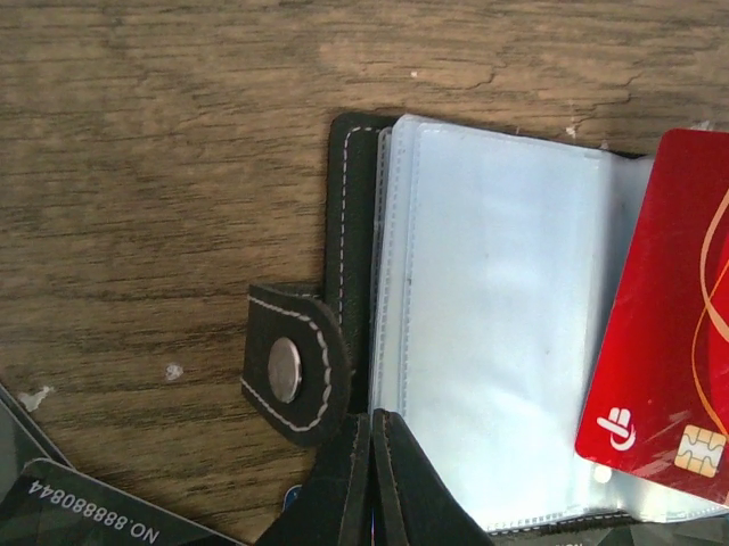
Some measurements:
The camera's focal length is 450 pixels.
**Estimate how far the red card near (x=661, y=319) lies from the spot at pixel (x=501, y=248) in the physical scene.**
4.3 centimetres

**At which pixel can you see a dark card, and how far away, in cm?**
(x=68, y=512), 9.1 centimetres

